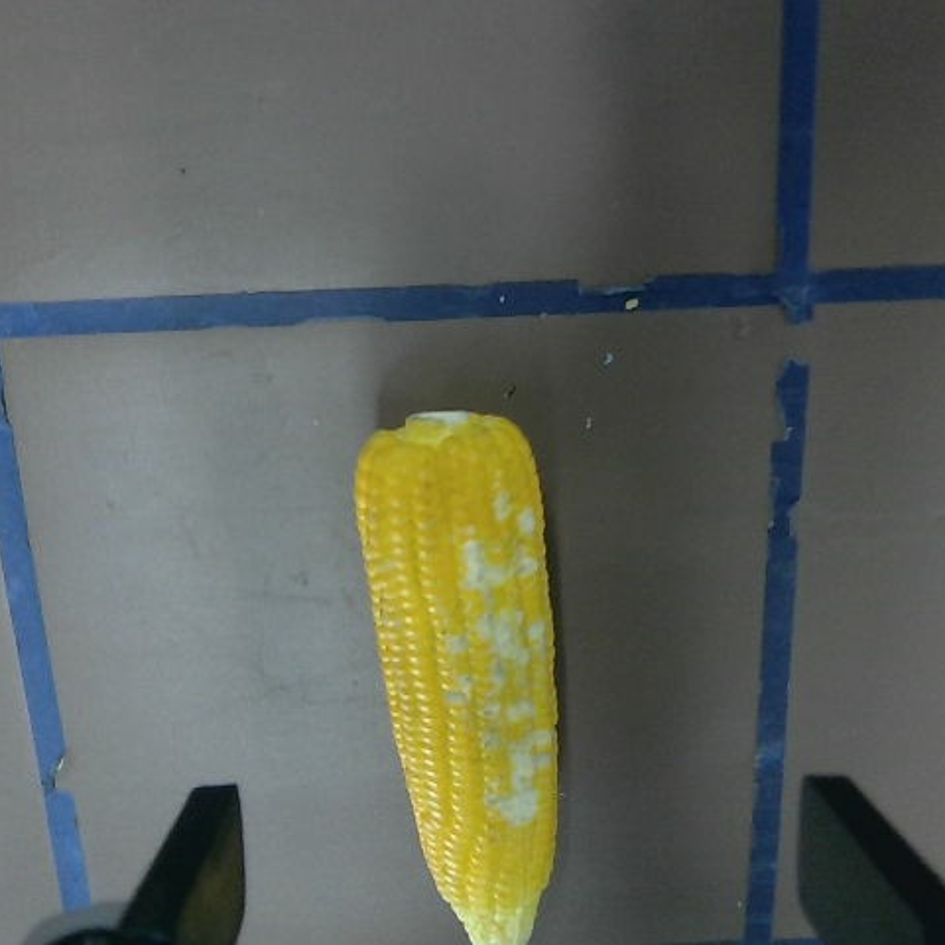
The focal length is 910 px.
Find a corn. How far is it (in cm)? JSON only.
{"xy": [447, 497], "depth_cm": 23.7}
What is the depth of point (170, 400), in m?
0.273
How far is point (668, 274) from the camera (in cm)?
26.5
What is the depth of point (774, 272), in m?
0.265
